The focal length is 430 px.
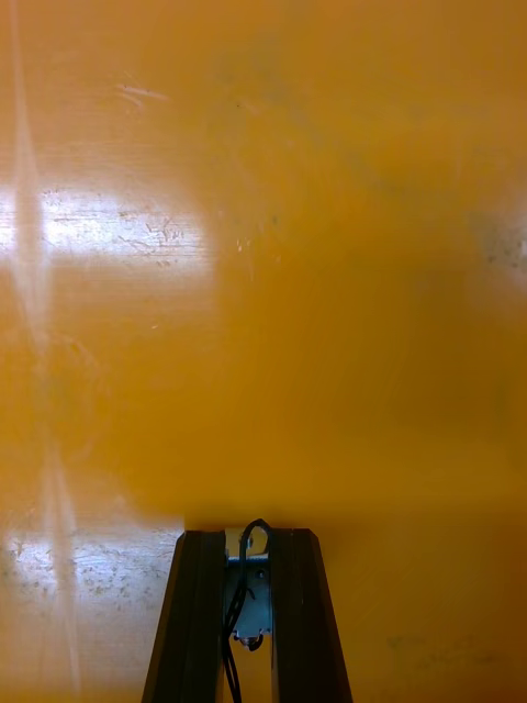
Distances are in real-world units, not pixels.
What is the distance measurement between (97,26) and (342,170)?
0.054m

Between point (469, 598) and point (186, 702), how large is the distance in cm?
7.8

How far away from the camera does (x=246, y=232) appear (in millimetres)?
88

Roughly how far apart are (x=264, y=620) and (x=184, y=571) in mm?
20

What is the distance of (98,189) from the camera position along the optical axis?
0.086 m

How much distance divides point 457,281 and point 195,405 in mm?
62

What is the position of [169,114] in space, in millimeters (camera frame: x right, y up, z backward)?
(-16, 44, -83)

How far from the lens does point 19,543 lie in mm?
102

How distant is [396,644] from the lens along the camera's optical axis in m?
0.109

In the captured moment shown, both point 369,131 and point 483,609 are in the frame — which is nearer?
point 369,131

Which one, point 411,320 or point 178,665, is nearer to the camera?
point 178,665

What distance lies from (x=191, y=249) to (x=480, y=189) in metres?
0.060

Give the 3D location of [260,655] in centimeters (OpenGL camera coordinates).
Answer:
(0.2, -8.0, -10.9)

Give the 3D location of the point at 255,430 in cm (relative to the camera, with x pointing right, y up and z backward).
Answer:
(0.1, -2.0, -9.7)

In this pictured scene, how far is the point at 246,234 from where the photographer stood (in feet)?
0.289

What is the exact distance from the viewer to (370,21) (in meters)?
0.080

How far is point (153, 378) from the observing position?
94mm

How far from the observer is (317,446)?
0.098m

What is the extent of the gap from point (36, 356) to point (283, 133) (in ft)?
0.227

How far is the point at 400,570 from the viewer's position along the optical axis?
10.5 cm

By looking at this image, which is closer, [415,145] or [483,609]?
[415,145]
